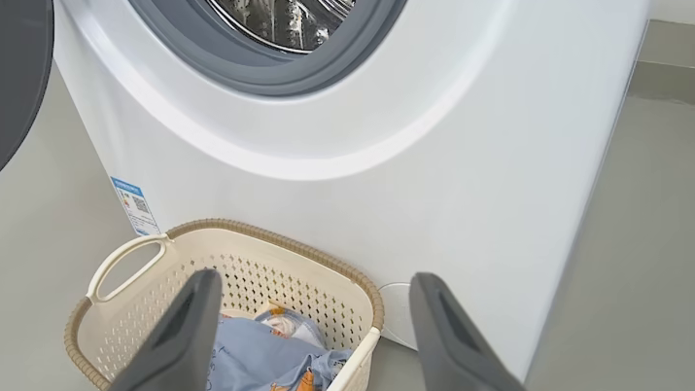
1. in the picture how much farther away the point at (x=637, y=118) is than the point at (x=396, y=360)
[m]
0.384 m
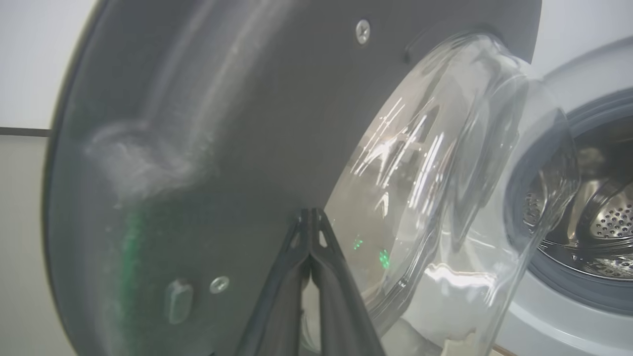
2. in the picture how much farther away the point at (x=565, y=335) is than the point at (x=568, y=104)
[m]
0.082 m
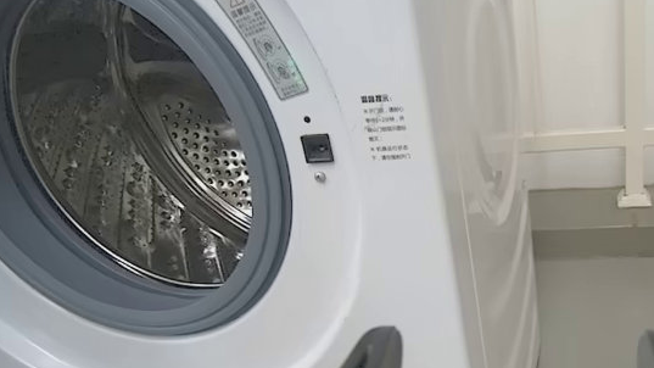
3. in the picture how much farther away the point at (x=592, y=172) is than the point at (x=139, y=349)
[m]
0.583 m
